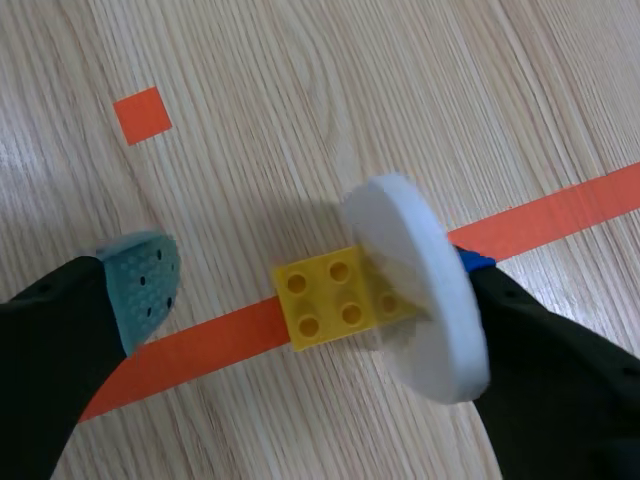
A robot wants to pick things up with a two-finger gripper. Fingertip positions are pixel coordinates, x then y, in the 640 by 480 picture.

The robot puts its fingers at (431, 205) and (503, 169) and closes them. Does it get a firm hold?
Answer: No

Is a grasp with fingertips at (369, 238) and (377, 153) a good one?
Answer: No

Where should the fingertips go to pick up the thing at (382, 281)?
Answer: [[329, 161], [482, 401]]

